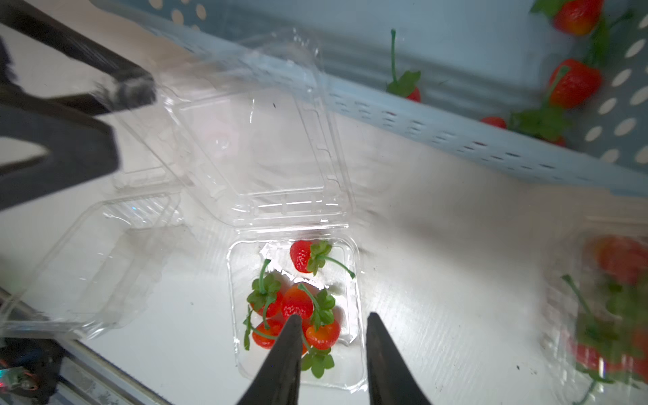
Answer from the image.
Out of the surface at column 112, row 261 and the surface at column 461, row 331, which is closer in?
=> surface at column 461, row 331
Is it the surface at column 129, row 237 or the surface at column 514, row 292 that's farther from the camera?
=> surface at column 129, row 237
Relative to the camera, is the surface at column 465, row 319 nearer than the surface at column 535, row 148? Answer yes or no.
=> no
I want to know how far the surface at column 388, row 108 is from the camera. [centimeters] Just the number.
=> 9.7
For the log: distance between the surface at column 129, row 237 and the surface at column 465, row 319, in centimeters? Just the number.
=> 30.2
